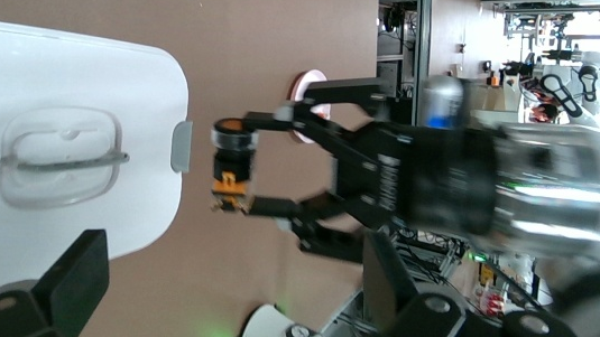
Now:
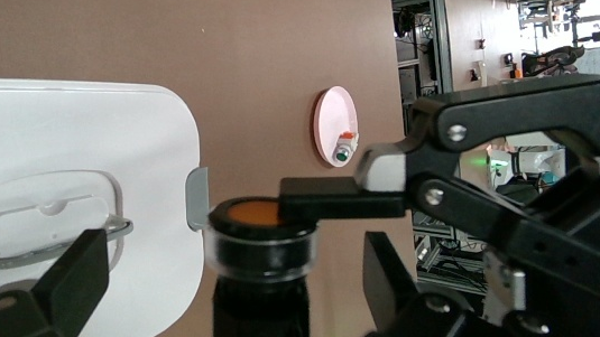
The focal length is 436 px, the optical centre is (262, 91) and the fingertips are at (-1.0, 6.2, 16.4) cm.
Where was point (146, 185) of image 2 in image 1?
[141, 128]
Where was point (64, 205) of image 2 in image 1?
[77, 134]
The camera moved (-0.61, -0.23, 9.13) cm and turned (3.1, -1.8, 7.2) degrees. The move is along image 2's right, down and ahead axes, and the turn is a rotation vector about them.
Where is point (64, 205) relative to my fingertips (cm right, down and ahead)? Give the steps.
In image 1: (77, 134)
Lens distortion: small
Without the rotation = (77, 134) rotated by (-3.1, 1.8, -7.2) degrees = (100, 179)
Parallax in x = 100 − 64 = 36 px
Pixels from centre = 100 − 262 = -162 px
Depth = (focal length × move right − pixels from centre × move ahead) / parallax = (436 × (-0.61) − (-162) × 9.13) / 36 = (-265.96 − (-1479.06)) / 36 = 1213.1 / 36 = 33.7 cm
Right of the camera ≈ -15.4 cm
Down from the camera ≈ 8.9 cm
Offset = (right, down, depth) − fingertips = (-15.4, 8.9, 33.7) − (-1.0, 6.2, 16.4) = (-14.4, 2.7, 17.3) cm
Would the fingertips close on that exact spot? no
